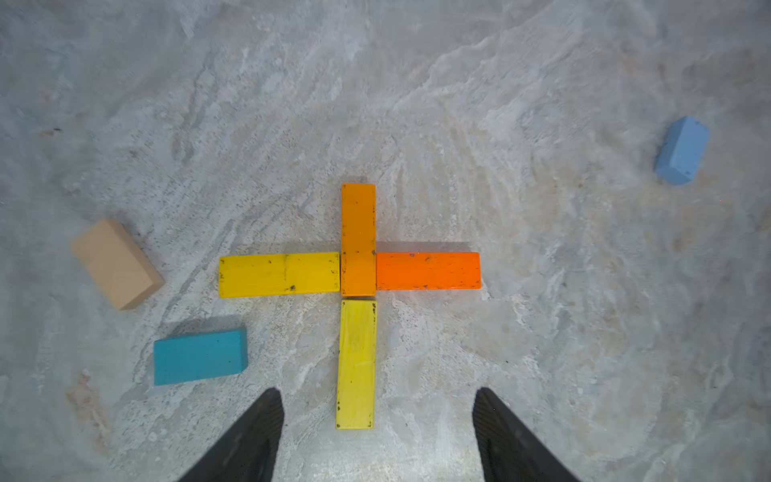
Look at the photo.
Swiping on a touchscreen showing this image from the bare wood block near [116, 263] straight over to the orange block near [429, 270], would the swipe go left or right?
right
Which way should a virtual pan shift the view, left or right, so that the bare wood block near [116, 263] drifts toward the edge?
right
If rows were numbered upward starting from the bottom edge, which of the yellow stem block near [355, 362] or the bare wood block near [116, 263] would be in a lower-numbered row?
the yellow stem block
